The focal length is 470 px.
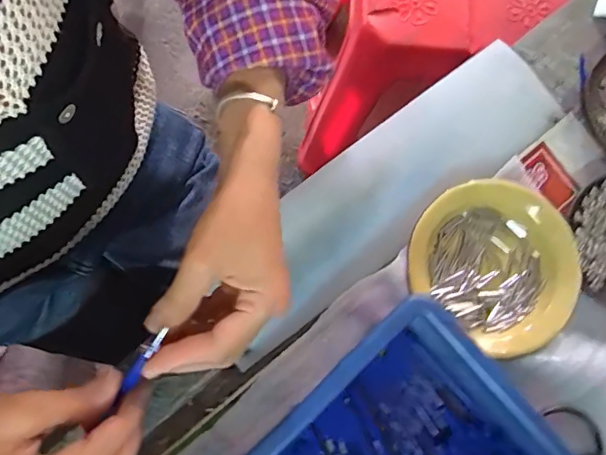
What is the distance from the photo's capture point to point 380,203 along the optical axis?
38.4 centimetres

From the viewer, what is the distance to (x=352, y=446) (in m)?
0.355

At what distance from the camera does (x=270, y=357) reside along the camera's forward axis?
1.217 ft

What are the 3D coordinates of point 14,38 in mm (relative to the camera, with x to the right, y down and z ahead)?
(-131, -86, 213)

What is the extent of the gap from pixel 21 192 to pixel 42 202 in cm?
2.7

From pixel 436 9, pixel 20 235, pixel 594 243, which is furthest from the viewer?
pixel 436 9

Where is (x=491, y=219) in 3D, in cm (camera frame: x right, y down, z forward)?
(15.5, -0.6, 39.4)

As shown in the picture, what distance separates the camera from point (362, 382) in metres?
0.365

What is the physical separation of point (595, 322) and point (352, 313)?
197 millimetres

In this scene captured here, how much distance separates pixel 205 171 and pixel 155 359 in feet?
0.865

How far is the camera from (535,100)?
407 mm

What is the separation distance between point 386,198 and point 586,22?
254 mm

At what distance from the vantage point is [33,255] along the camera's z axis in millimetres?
364

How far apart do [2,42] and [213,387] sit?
270 mm

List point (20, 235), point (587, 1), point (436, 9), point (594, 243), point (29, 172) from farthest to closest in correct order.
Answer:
point (436, 9) > point (587, 1) > point (594, 243) > point (20, 235) > point (29, 172)

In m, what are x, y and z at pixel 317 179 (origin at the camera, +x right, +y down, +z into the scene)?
(0.012, -0.039, 0.390)

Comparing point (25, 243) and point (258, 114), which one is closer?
point (258, 114)

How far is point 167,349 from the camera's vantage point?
0.864 feet

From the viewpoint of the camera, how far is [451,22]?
59.8cm

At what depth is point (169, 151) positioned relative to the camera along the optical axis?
0.462 m

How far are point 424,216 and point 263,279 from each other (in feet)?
0.565

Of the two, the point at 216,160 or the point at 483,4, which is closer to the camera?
the point at 216,160

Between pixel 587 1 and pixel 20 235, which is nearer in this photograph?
pixel 20 235
